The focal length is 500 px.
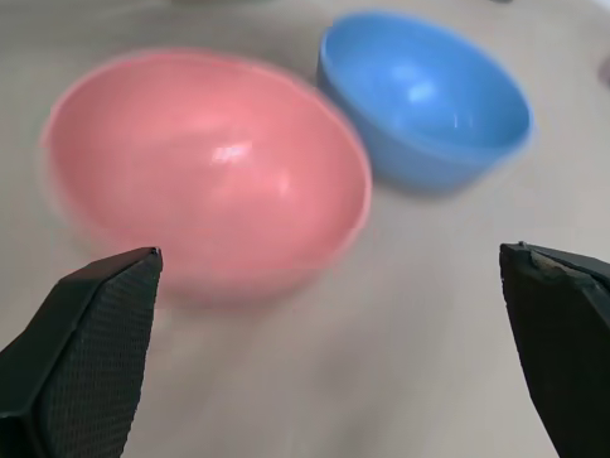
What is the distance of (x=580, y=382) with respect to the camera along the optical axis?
74 mm

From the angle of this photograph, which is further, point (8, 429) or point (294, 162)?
point (294, 162)

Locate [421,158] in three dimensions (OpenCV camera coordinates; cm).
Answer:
(6.1, -3.7, 26.3)

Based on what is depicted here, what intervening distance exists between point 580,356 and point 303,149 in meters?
0.206

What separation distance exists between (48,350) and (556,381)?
75mm

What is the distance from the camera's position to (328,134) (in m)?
0.260

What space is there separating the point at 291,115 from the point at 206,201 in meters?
0.066

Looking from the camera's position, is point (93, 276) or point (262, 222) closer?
point (93, 276)

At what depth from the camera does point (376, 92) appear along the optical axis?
0.343 m

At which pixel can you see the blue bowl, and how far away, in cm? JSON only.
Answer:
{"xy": [425, 95], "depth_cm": 35.6}

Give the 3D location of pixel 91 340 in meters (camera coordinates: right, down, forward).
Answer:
(-0.029, 0.015, 0.067)

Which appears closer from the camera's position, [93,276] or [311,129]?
[93,276]

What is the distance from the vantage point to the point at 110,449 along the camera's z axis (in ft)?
0.246

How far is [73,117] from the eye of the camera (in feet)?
0.710

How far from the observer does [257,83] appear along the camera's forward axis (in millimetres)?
265

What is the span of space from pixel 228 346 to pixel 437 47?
25.7 cm

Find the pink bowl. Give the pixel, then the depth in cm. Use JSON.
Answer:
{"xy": [206, 170], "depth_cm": 26.1}

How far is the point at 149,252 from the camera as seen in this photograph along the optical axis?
9.6 cm

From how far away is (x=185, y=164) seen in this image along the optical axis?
0.850 ft
